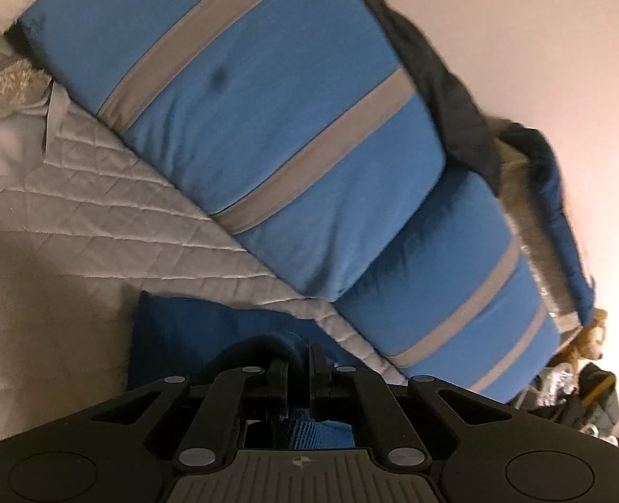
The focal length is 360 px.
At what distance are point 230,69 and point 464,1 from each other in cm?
61.0

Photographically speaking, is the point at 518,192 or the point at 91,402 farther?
the point at 518,192

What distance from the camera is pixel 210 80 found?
331 millimetres

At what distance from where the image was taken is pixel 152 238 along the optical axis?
0.350 metres

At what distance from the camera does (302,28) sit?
335mm

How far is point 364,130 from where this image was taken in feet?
1.363

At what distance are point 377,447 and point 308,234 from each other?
0.397 m

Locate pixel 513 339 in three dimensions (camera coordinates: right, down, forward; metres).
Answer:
(0.428, 0.178, 0.635)

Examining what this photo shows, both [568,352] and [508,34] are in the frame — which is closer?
[508,34]

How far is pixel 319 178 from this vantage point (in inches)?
16.60

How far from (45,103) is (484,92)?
0.832 meters

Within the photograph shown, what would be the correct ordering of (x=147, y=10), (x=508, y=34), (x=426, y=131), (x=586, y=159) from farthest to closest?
(x=586, y=159) > (x=508, y=34) > (x=426, y=131) > (x=147, y=10)

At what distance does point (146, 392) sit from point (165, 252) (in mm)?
298

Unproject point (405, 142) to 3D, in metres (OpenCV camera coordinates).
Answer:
(0.129, -0.147, 0.447)

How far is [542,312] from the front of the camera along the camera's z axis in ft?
2.160

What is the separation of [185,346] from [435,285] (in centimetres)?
40.6

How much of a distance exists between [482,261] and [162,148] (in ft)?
1.675

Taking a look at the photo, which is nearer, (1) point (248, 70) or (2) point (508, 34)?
(1) point (248, 70)

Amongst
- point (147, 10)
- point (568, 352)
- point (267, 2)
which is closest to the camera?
point (147, 10)

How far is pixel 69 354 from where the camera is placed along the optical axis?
208 mm

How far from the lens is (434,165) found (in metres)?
0.503

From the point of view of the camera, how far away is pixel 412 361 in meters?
0.607

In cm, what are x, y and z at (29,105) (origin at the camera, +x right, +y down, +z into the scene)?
(-28.0, -15.3, 25.0)
